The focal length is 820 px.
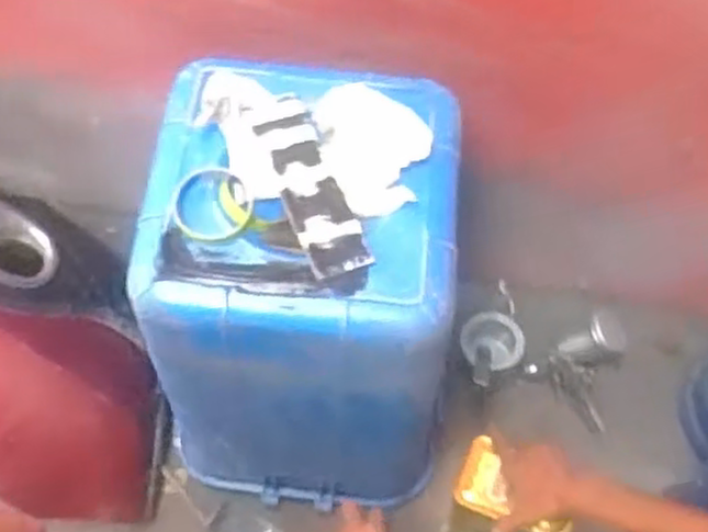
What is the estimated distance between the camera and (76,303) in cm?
122.6

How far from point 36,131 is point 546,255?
0.862 m

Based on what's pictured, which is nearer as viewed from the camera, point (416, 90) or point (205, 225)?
point (205, 225)

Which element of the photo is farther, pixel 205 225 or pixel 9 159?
pixel 9 159

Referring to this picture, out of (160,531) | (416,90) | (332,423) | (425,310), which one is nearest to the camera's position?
(425,310)

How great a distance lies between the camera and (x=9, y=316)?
1.143 meters

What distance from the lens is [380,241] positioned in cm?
84.9

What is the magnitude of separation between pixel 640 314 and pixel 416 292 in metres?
0.772

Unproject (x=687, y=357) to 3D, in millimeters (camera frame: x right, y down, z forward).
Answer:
(594, 162, 1456)

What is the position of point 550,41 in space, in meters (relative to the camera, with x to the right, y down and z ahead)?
(0.256, -0.293, 1.068)

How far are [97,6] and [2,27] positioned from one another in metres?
0.162

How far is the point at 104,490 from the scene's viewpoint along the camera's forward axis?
131.9cm

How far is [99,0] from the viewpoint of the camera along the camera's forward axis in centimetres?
107.8

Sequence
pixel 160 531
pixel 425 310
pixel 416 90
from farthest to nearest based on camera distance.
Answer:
pixel 160 531 > pixel 416 90 > pixel 425 310

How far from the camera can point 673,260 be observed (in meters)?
1.381

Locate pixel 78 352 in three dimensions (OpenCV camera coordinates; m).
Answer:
(-0.410, 0.129, 1.210)

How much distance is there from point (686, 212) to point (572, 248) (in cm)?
18.6

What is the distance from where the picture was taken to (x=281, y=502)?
1299 millimetres

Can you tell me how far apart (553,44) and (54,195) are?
0.895 m

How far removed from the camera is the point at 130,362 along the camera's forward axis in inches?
50.87

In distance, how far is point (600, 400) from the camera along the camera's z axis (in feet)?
4.913

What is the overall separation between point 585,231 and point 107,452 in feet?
2.818

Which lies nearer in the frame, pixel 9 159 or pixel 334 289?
pixel 334 289
